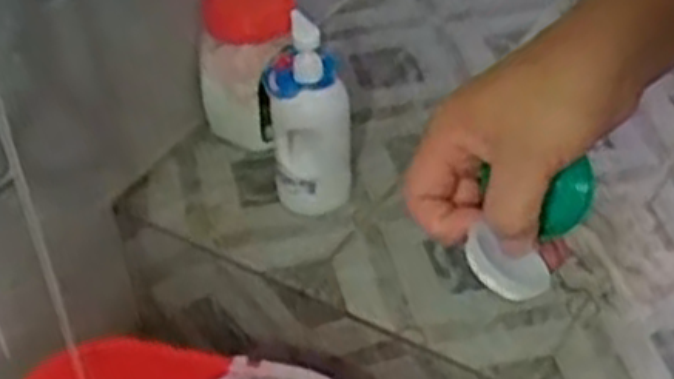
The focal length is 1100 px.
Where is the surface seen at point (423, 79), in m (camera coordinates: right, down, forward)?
(0.120, -0.152, 1.525)

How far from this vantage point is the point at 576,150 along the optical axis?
1.514ft

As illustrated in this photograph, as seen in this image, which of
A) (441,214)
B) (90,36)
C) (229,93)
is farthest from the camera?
(229,93)

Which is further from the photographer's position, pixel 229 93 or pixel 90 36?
pixel 229 93

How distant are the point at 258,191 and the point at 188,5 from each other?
245mm

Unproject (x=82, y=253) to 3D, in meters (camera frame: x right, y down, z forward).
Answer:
(-0.312, 0.079, 1.349)

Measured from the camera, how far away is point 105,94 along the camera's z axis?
1.291m

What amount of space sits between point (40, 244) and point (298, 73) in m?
0.363

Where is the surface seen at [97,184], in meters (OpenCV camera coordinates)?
(-0.289, -0.006, 1.336)

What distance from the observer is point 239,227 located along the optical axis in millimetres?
1348

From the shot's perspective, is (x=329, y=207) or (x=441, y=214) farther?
(x=329, y=207)

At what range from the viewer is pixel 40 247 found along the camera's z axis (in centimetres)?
128.5

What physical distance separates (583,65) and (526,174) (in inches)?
2.02

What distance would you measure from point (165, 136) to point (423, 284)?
0.384 meters

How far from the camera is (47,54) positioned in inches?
46.28

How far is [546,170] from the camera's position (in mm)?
459

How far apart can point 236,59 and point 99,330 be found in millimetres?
393

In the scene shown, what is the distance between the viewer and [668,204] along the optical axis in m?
1.316

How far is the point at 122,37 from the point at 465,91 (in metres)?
0.849

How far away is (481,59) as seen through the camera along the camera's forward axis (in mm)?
1545

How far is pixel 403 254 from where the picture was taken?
1298 millimetres

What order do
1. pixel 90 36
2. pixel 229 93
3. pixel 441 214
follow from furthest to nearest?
pixel 229 93
pixel 90 36
pixel 441 214
